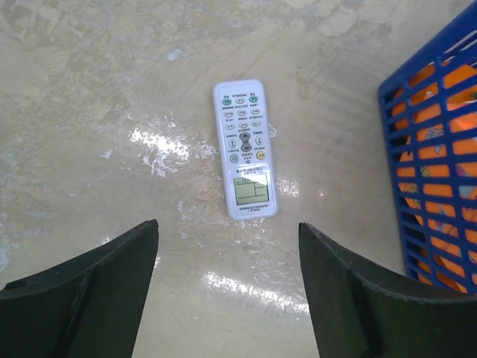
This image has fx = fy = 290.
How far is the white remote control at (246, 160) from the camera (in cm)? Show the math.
Real size ≈ 12.9 cm
Edge pixels: (237, 81), (254, 218)
Apparent size = sqrt((254 - 237)^2 + (218 - 81)^2) = 138 px
Distance = focal length * real size / apparent size = 290 * 12.9 / 138 = 27.1 cm
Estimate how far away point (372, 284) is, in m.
0.073
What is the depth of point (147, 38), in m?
0.285
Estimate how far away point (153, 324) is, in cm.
28.6
